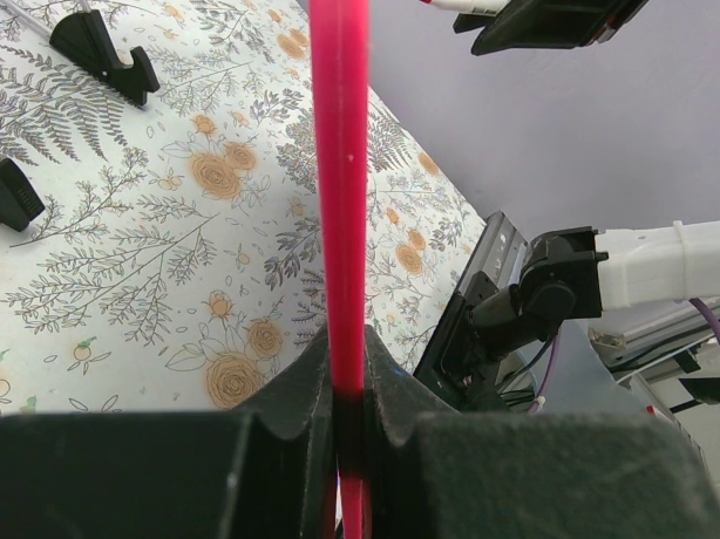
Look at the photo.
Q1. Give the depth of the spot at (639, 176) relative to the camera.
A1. Around 62.8 centimeters.

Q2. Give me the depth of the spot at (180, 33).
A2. The depth is 43.3 centimeters.

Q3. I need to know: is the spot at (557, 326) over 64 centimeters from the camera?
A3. no

